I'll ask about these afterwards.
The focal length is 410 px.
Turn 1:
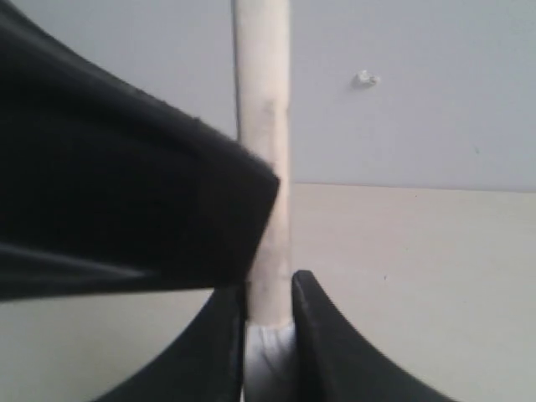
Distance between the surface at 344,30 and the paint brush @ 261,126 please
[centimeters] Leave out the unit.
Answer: 31.7
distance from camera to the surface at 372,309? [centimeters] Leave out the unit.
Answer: 33.2
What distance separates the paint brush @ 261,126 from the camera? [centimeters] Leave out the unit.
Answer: 7.4
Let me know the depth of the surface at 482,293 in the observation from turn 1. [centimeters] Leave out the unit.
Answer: 30.7
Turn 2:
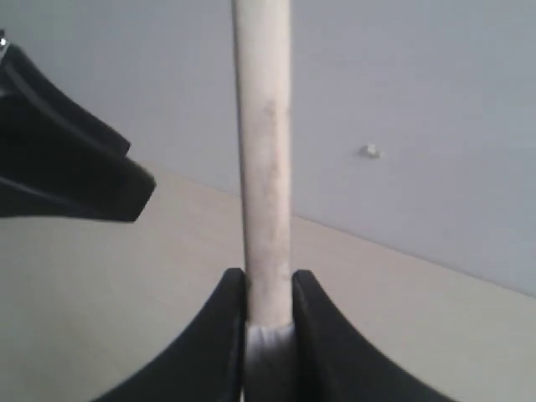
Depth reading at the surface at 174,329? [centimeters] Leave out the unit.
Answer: 45.2
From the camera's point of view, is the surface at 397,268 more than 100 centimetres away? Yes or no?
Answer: no
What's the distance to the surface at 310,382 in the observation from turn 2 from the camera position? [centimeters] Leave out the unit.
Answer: 8.0
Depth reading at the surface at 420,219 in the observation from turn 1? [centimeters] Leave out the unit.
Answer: 39.2
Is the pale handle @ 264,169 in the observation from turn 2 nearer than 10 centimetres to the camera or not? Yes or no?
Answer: yes
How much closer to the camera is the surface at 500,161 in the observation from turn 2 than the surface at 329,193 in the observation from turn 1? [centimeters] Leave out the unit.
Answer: 12.1
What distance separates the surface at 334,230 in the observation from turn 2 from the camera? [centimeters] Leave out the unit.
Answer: 54.7
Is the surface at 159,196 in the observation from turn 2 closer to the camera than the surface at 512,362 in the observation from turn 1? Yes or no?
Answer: no
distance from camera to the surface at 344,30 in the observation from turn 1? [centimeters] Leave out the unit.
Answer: 35.8
